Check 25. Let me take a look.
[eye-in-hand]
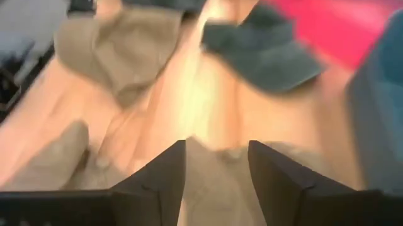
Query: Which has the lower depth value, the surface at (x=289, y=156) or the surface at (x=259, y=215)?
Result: Looks like the surface at (x=259, y=215).
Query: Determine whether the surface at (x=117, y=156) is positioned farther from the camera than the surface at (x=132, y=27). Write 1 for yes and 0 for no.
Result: 0
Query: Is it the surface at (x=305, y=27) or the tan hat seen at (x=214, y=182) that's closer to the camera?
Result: The nearer one is the tan hat seen at (x=214, y=182).
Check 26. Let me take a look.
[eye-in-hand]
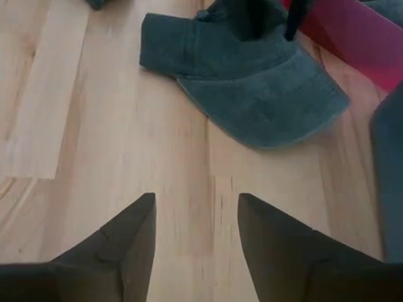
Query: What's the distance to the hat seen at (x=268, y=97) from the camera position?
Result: About 28 cm from the camera.
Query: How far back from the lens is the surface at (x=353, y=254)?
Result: It's about 7 cm away.
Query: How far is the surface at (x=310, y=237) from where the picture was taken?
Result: 7 cm or so.
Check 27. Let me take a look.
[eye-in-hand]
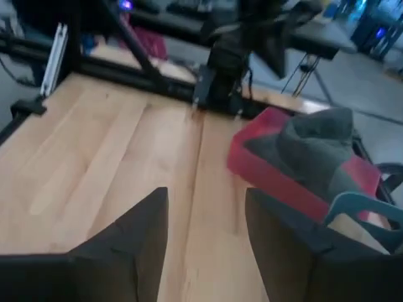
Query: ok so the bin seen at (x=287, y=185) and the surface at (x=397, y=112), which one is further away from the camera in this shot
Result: It's the surface at (x=397, y=112).
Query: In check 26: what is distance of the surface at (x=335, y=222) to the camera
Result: About 28 cm from the camera.
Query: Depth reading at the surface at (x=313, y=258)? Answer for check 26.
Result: 6 cm, roughly.
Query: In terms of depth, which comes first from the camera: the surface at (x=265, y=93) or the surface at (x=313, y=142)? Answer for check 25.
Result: Looks like the surface at (x=313, y=142).
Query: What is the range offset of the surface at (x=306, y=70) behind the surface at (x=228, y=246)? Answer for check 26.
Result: By about 5 cm.
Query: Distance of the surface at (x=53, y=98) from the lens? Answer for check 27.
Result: 55 cm from the camera.
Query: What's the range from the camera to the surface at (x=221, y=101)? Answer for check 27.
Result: It's about 65 cm away.
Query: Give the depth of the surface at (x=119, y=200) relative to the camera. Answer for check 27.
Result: The surface at (x=119, y=200) sits about 42 cm away.
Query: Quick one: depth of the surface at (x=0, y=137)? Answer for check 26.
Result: Depth: 24 cm.
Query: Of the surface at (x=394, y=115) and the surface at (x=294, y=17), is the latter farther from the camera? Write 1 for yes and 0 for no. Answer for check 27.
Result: 0
